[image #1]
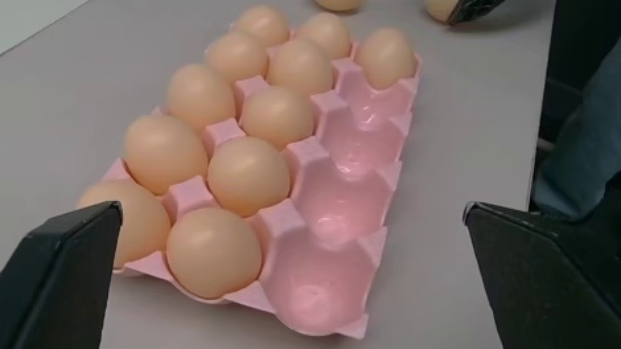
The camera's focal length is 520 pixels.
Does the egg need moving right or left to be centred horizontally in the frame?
right
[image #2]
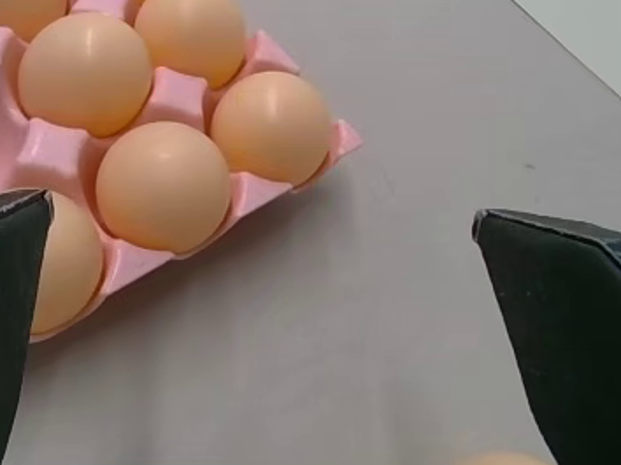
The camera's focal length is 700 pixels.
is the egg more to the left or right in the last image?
left
